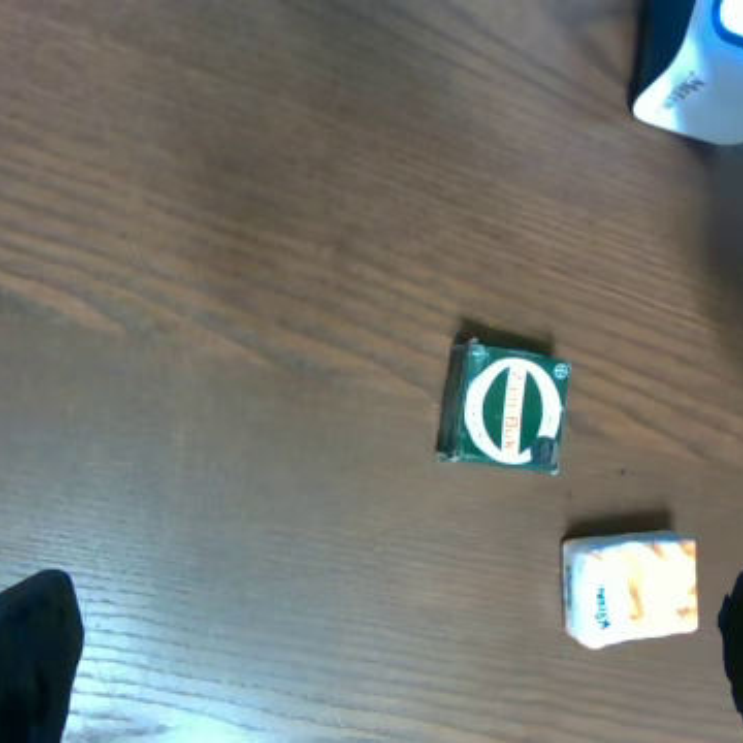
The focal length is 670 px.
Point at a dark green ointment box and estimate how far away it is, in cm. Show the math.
Position in the image: (506, 384)
Edges: (445, 399), (564, 415)
Apparent span = √((564 − 445)² + (415 − 399)²) = 120 px
True span ≈ 6.6 cm
Distance from the camera = focal length × true span ÷ apparent span = 670 × 6.6 ÷ 120 = 36.9 cm
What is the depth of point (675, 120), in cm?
41.3
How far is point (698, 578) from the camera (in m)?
0.415
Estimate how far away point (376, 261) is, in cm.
36.8
